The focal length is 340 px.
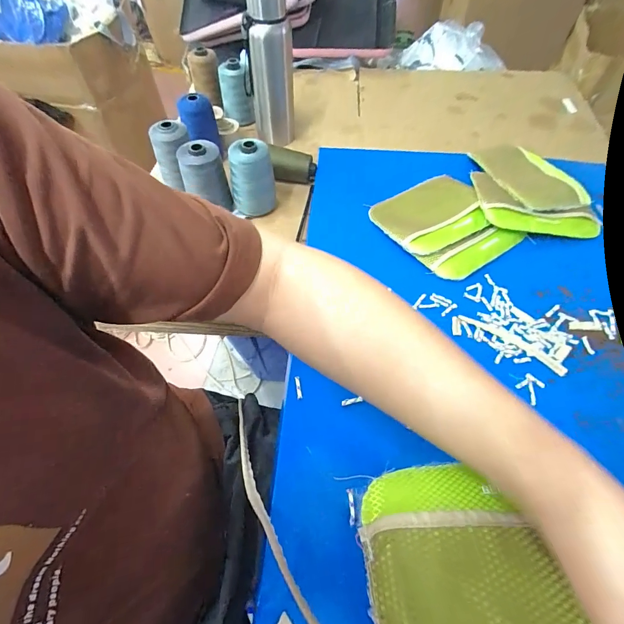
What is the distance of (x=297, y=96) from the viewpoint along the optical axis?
82.6 centimetres

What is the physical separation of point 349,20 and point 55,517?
1.307 meters

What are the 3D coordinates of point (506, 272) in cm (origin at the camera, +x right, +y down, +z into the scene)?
(29.0, -5.9, 50.8)

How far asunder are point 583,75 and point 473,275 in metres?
1.058

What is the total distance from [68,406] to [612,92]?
1.460 metres

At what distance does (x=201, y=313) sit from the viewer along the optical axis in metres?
0.239

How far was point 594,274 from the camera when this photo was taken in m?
0.499

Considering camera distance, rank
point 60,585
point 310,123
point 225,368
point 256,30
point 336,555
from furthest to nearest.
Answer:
point 225,368, point 310,123, point 256,30, point 336,555, point 60,585

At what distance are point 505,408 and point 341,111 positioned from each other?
820mm

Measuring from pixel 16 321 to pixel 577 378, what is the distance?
540mm

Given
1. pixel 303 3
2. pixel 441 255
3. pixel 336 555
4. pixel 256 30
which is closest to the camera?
pixel 336 555

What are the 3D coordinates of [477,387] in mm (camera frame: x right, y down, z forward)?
(95, 44, 196)

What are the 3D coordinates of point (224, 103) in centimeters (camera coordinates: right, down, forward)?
(-18.7, -44.6, 73.0)

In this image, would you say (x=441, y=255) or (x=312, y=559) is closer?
(x=312, y=559)

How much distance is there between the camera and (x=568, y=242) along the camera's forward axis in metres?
0.535

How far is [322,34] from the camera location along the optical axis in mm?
1002

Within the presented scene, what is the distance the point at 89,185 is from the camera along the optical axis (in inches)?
6.96

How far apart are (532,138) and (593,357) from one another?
56.1 cm

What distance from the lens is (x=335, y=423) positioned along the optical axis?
0.390 meters

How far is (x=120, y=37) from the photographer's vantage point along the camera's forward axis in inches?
50.30

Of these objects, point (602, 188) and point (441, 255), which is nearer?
point (441, 255)

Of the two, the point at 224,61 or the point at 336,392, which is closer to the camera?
the point at 336,392

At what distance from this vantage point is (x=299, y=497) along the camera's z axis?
35.3 centimetres
